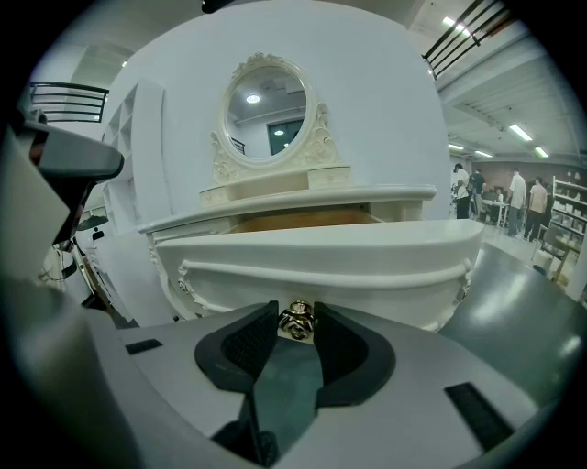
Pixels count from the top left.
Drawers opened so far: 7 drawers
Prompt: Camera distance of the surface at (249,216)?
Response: about 33.6 centimetres

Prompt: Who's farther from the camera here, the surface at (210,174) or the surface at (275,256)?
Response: the surface at (210,174)

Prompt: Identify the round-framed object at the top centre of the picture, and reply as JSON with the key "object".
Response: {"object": "mirror"}

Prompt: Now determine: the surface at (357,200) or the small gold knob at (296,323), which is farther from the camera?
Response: the surface at (357,200)

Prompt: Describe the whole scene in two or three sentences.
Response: A gripper with dark fingers is at the metal knob of an open drawer on an ornate cream-white vanity topped by a mirror. White shelving stands to the left against a pale wall. On the right, several people are gathered in the background near shelves under bright ceiling lights.

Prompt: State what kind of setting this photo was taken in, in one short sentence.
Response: It was taken in a large, bright indoor space with white walls and ceiling lights.

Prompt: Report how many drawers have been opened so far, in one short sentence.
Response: So far, 7 drawers have been opened.

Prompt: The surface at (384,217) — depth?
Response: about 27.2 centimetres

